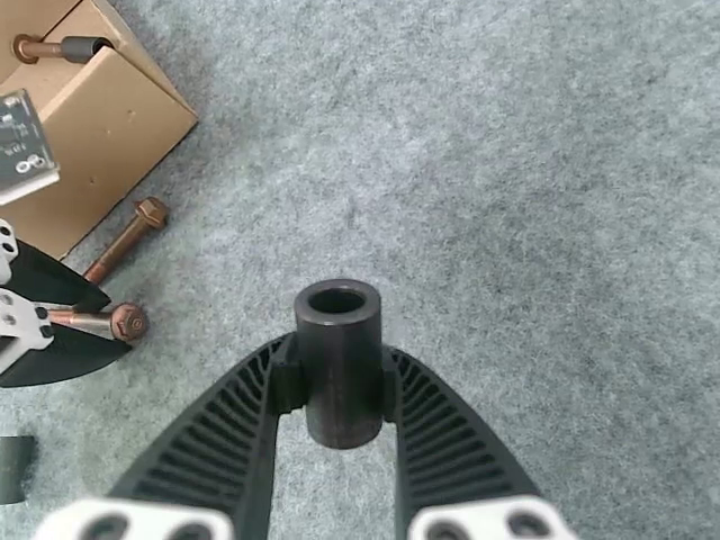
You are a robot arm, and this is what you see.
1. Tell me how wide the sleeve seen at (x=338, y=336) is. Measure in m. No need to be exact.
~0.02 metres
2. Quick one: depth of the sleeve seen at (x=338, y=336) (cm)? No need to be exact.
~11 centimetres
